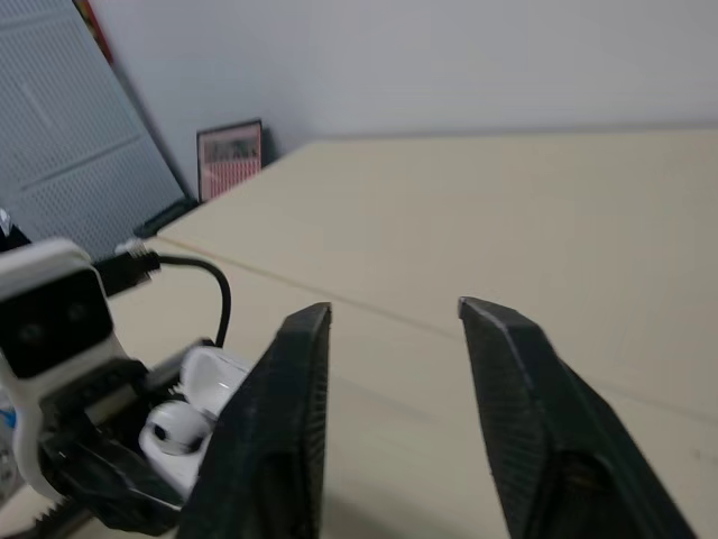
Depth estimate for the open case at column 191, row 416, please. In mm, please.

~159 millimeters

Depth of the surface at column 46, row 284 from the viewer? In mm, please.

~167 millimeters

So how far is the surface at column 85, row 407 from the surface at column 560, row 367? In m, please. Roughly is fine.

~0.18 meters

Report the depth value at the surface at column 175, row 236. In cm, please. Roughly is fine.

~75 centimeters

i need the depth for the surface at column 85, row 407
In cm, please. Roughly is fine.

~17 centimeters

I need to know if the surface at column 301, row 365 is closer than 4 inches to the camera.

yes

